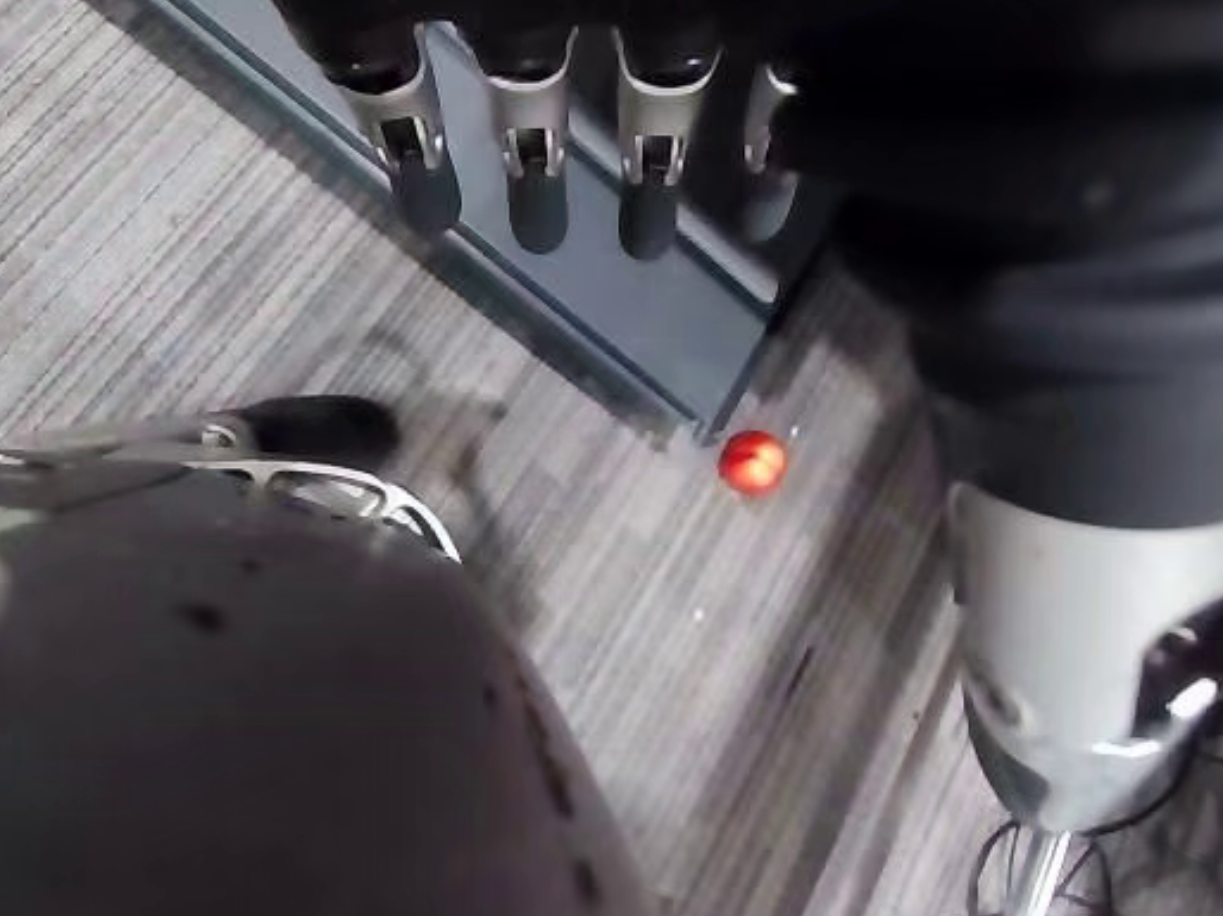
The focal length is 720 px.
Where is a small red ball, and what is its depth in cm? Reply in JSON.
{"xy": [753, 462], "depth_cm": 51.6}
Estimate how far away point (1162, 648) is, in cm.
8.2
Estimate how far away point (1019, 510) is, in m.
0.079
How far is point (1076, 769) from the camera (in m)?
0.097
